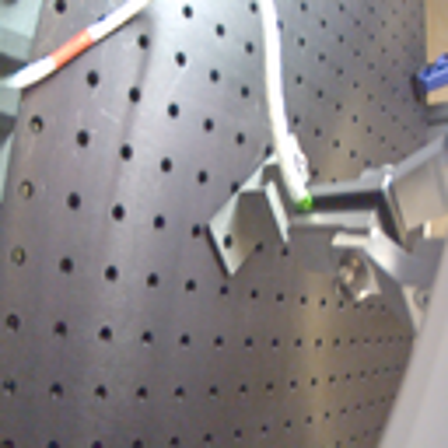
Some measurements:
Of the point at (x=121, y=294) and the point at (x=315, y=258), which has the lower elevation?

The point at (x=121, y=294).

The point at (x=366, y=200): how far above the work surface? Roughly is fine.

118 millimeters.

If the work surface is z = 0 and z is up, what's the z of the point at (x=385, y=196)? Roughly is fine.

127 millimeters.

